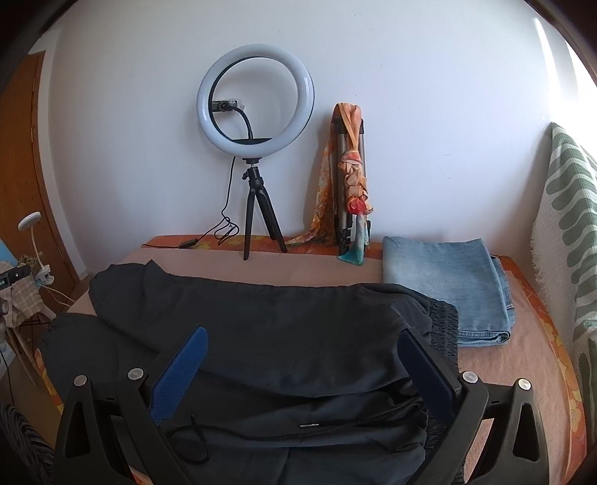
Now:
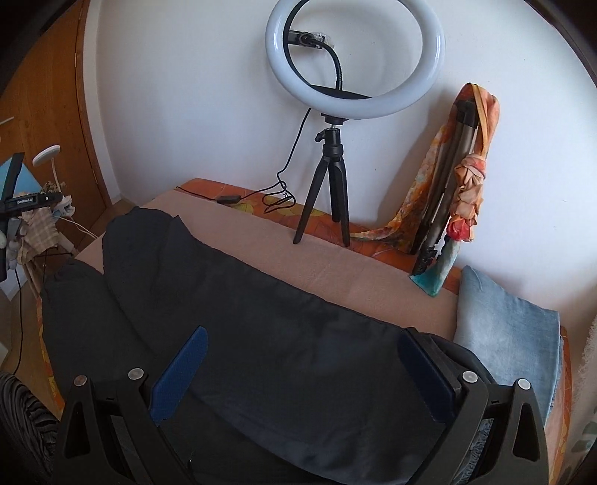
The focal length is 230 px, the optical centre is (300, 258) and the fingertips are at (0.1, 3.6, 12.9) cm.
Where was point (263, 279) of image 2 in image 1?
[226, 285]
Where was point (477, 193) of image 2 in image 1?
[357, 175]
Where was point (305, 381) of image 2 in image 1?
[270, 334]
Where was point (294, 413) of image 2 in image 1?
[266, 353]
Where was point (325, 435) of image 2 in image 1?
[293, 361]
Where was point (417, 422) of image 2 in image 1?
[363, 334]
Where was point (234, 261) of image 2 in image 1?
[202, 280]
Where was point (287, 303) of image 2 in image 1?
[246, 293]
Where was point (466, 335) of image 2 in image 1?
[391, 276]
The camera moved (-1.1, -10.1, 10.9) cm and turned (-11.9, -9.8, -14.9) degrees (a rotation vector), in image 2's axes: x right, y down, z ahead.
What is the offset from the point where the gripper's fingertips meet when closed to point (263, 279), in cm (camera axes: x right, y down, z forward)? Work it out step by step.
In image 1: (226, 285)
Lens distortion: small
Corrected for the turn = (226, 285) rotated by (11.9, 9.8, 14.9) degrees = (269, 223)
Disparity in y = 223 − 279 = -56 px
Pixels from centre = 223 − 258 = -35 px
Depth = (focal length × move down − pixels from centre × move ahead) ÷ disparity = (230 × (-10.1) − (-35) × 10.9) ÷ (-56) = (-2323 − (-381.5)) ÷ (-56) = -1941.5 ÷ (-56) = 34.7 cm
Right of the camera ≈ -5.7 cm
Down from the camera ≈ 3.3 cm
From the fingertips = (right, down, depth) − fingertips = (-5.7, 3.3, 34.7) − (0.1, 3.6, 12.9) = (-5.8, -0.3, 21.8) cm
Would closing now pinch that exact spot? no
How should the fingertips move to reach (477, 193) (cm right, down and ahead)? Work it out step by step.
In image 1: (357, 175)
Lens distortion: too large to triangulate
Depth by eye ≈ 21.6 cm
Right of the camera ≈ 22.2 cm
Down from the camera ≈ -8.2 cm
From the fingertips = (right, down, depth) − fingertips = (22.2, -8.2, 21.6) − (0.1, 3.6, 12.9) = (22.1, -11.8, 8.7) cm
Would closing now pinch that exact spot? no
